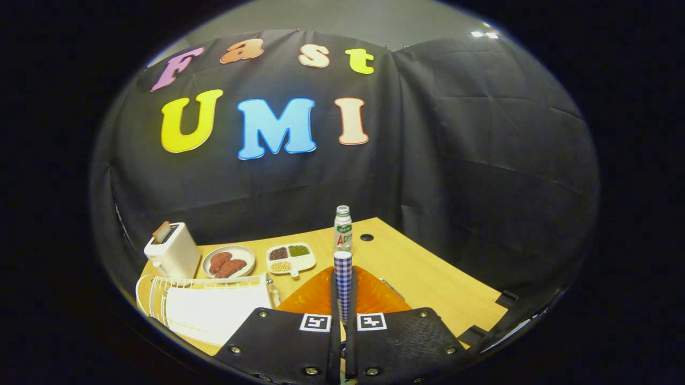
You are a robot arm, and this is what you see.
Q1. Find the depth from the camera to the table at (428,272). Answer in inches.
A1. about 17.1 inches

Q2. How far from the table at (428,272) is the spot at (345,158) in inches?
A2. about 27.2 inches

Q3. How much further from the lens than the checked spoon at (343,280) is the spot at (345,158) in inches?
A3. about 29.5 inches

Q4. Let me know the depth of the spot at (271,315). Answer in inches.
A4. about 2.4 inches

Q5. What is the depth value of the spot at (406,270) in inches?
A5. about 18.1 inches

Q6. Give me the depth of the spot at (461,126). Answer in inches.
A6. about 25.8 inches

